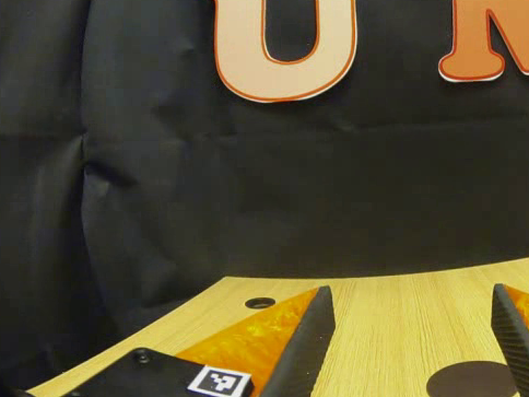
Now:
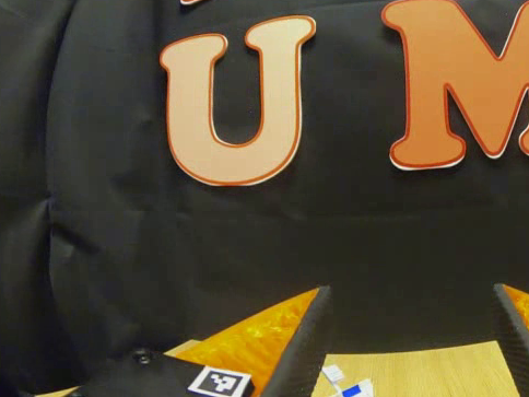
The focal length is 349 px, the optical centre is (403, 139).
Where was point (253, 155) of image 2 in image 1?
[306, 71]
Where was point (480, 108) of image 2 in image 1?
[516, 32]
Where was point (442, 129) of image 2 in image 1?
[484, 47]
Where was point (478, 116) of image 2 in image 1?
[515, 38]
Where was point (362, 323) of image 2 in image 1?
[406, 233]
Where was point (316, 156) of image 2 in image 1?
[369, 70]
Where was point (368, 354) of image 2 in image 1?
[408, 274]
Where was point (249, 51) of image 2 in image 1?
out of view
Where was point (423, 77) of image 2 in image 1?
[468, 2]
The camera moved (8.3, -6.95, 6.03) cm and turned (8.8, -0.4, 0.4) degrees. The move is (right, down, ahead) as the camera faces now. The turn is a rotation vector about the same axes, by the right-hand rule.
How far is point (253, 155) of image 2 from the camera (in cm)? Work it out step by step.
Same point in image 1: (306, 71)
Lens distortion: too large to triangulate
Depth by eye ≈ 53.2 cm
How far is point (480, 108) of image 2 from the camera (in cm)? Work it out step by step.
Same point in image 1: (516, 32)
Lens distortion: too large to triangulate
Depth by eye ≈ 54.4 cm
